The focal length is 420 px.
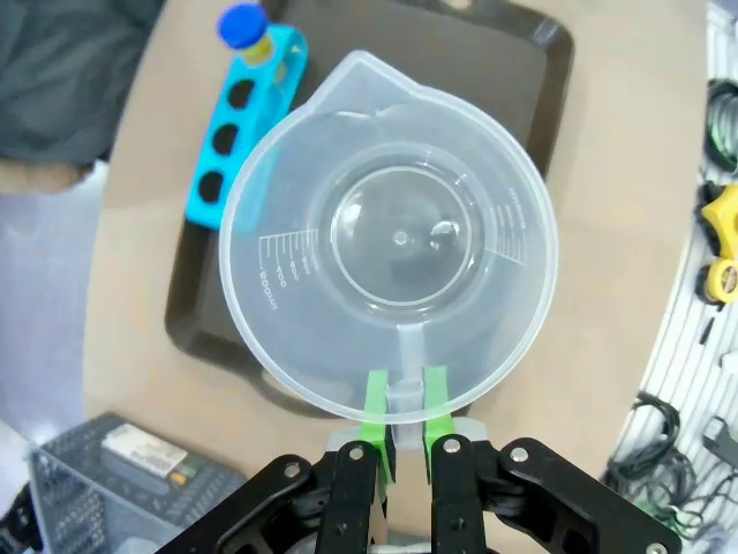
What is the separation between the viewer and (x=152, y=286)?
15.21 inches

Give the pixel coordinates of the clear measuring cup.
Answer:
(398, 242)

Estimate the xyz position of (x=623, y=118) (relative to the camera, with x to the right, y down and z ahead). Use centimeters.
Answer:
(24.4, -16.0, 33.3)

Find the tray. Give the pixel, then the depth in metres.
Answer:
[507,69], 0.332 metres

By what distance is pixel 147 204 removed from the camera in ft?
1.233

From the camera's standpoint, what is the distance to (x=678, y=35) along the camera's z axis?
1.015ft

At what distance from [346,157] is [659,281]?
363 millimetres

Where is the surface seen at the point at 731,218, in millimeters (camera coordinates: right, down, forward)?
(481, -87, 404)

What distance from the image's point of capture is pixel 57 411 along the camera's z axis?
4.828 ft

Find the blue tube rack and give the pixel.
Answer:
(236, 128)

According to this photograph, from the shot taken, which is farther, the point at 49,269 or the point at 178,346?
the point at 49,269

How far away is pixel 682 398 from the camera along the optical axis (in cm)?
49.5

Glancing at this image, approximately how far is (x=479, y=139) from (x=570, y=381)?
0.337 meters

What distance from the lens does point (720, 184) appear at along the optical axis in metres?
0.441

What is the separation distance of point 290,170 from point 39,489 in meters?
0.449

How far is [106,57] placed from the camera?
1.159 ft

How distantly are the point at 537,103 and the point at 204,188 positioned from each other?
297 mm

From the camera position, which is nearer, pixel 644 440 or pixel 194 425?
pixel 194 425

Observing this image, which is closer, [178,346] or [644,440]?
[178,346]

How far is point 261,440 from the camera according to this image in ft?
1.310
